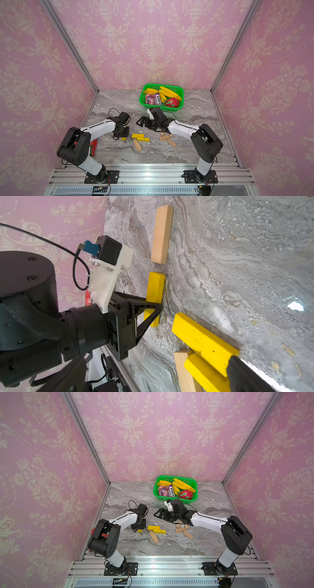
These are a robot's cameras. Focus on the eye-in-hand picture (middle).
Of the two, pixel <298, 370> and the held yellow block at <154, 288>, the farther is the held yellow block at <154, 288>.
The depth at the wooden block at <162, 234> is 24.0 centimetres.
The depth at pixel <192, 336> is 20.5 centimetres.
From the viewpoint of this photo, pixel <102, 296> is 19.2 centimetres away.
The z-distance from the camera to pixel <192, 369> is 19.0 centimetres.
The distance from the camera to pixel <15, 287> comes out to 10.1 centimetres.
Of pixel <107, 307> and pixel <250, 289>, the camera is farther from pixel <107, 307>.
